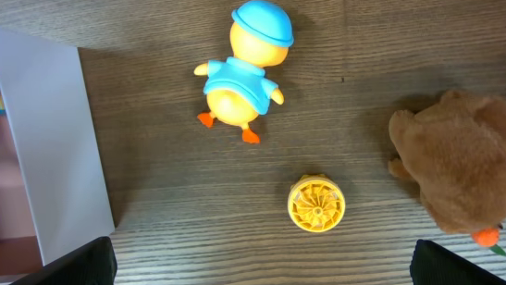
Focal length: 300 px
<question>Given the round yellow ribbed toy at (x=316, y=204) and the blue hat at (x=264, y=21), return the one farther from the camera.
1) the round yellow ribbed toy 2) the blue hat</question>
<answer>1</answer>
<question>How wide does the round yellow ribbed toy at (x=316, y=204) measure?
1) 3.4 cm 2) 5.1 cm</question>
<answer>2</answer>
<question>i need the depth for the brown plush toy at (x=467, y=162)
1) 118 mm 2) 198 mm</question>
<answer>2</answer>
